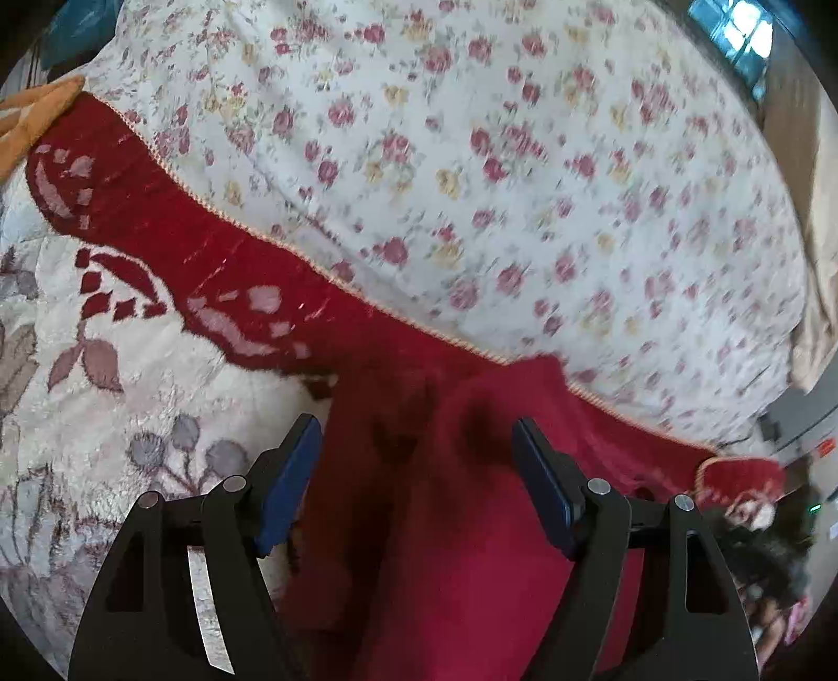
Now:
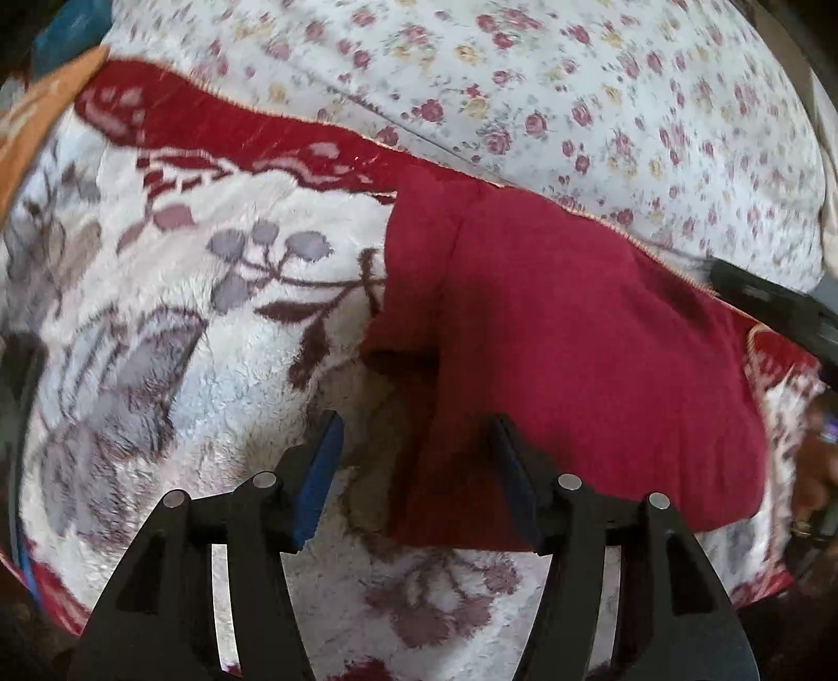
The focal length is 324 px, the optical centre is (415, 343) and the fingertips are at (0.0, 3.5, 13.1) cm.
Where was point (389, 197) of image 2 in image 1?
[325, 384]
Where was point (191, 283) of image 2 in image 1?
[116, 496]
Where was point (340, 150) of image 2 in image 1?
[282, 297]
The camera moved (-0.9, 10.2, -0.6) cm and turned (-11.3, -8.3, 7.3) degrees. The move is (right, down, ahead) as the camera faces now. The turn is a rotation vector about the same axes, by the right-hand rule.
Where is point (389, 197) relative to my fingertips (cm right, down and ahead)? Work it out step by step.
Match in image 1: (325, 384)
Lens distortion: too large to triangulate
Estimated depth: about 22.6 cm
Right of the camera: about -1.9 cm
Down from the camera: about -11.1 cm
From the fingertips = (right, down, depth) - fingertips = (-1.9, -11.1, 22.6) - (0.0, 3.5, 13.1) = (-1.9, -14.6, 9.5) cm
Would the fingertips close on that exact spot? no
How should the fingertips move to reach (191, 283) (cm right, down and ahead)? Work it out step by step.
Match in image 1: (116, 496)
Lens distortion: too large to triangulate
Estimated depth: about 13.6 cm
Right of the camera: about -11.5 cm
Down from the camera: about -3.1 cm
From the fingertips = (right, down, depth) - fingertips = (-11.5, -3.1, 13.6) - (0.0, 3.5, 13.1) = (-11.5, -6.6, 0.5) cm
Would the fingertips close on that exact spot? no
